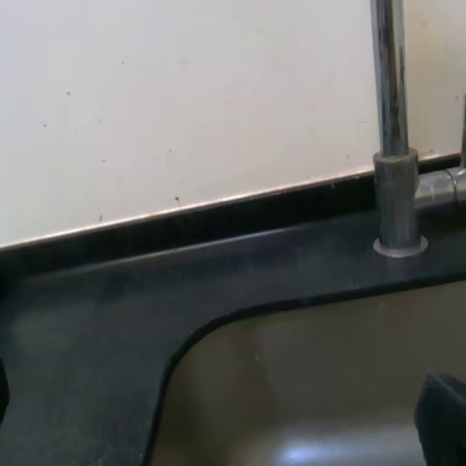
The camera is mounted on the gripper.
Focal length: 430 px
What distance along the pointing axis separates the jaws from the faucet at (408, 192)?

Approx. 0.274m.

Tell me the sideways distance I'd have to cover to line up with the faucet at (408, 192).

Right 0.165m.

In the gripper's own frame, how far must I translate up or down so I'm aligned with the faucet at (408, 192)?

Down 0.063m.

